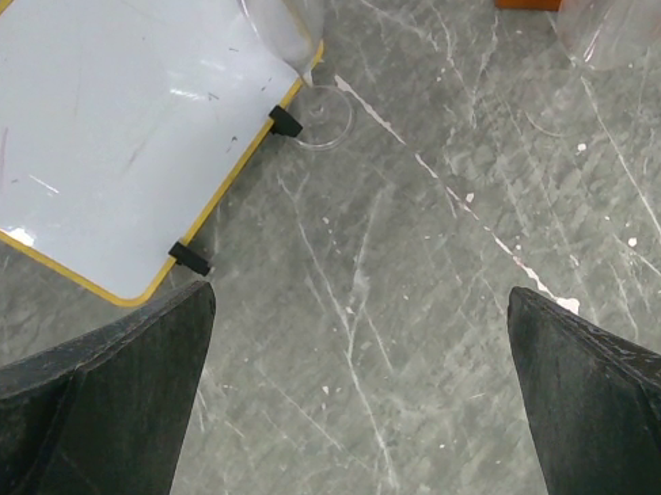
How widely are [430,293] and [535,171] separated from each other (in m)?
0.145

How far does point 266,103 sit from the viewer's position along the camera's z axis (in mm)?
474

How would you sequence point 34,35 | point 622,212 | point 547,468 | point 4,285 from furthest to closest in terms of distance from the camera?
point 4,285
point 622,212
point 34,35
point 547,468

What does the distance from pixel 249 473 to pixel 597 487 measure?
38.4 centimetres

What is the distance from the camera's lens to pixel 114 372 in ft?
0.316

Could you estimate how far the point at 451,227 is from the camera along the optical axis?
0.457 m

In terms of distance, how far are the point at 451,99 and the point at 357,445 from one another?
1.033 ft

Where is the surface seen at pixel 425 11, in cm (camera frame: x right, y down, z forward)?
(9.4, -23.4, 51.3)

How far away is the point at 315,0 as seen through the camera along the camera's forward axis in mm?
331

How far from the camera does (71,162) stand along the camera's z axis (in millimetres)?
420

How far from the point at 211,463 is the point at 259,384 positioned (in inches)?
2.81

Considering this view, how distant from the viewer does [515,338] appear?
0.141 m

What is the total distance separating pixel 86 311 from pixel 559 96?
468mm

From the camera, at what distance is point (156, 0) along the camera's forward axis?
0.434m

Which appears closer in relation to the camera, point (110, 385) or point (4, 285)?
point (110, 385)

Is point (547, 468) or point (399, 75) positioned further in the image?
point (399, 75)

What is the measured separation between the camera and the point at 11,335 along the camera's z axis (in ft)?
1.588

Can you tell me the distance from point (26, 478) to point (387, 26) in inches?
20.27

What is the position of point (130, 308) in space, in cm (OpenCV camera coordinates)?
(-17.5, 5.4, 48.1)

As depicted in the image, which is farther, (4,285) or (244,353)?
(4,285)

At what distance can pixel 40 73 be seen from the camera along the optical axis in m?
0.408

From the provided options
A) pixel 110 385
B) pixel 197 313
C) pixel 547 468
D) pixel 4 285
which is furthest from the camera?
pixel 4 285

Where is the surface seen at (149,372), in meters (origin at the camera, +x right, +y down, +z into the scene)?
(-0.037, 0.025, 0.111)
